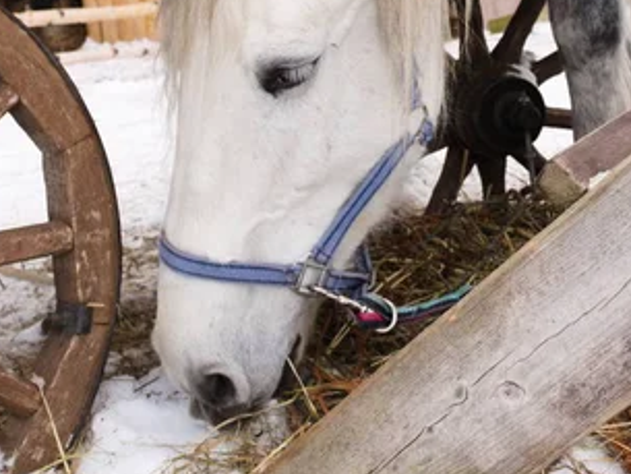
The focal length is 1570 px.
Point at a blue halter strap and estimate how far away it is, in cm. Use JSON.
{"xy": [325, 247], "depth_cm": 180.3}
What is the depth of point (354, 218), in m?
1.829
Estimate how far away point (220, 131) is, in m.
1.741
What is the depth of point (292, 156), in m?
1.769
